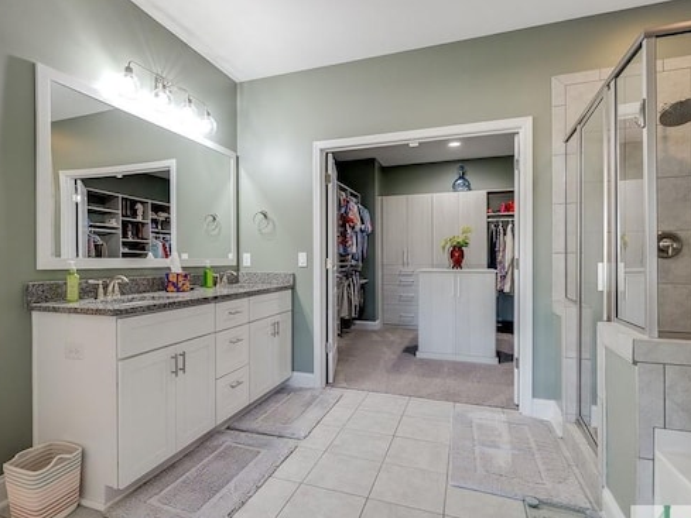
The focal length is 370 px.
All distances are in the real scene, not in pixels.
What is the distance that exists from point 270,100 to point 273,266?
147 centimetres

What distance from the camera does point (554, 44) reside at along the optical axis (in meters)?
2.68

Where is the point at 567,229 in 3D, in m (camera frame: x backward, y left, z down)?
(-2.55, -1.46, -0.19)

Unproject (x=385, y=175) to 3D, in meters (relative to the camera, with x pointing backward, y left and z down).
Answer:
(-6.31, -0.64, -1.40)

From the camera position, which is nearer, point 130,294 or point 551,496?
point 551,496

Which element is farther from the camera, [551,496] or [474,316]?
[474,316]

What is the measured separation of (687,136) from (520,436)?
2.03 metres

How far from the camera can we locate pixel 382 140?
3012 mm

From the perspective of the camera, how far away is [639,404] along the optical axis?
1.31 meters

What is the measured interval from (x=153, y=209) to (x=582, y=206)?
2708mm

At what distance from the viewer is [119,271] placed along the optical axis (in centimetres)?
218

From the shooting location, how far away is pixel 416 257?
5.89 metres

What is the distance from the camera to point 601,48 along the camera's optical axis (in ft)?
8.54

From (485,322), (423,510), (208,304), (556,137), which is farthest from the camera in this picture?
(485,322)

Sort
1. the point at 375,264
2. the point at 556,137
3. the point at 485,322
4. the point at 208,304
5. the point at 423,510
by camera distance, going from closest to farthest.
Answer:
the point at 423,510 < the point at 208,304 < the point at 556,137 < the point at 485,322 < the point at 375,264

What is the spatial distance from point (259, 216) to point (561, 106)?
7.97 feet

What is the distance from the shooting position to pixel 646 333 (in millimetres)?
1351

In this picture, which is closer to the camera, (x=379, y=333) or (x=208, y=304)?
(x=208, y=304)

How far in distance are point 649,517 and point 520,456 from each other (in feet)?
2.78

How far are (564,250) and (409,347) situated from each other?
2.41 m

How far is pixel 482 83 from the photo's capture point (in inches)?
111

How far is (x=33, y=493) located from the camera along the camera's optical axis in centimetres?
138

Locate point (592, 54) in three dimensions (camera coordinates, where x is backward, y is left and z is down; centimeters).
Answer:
(-262, -165, -137)
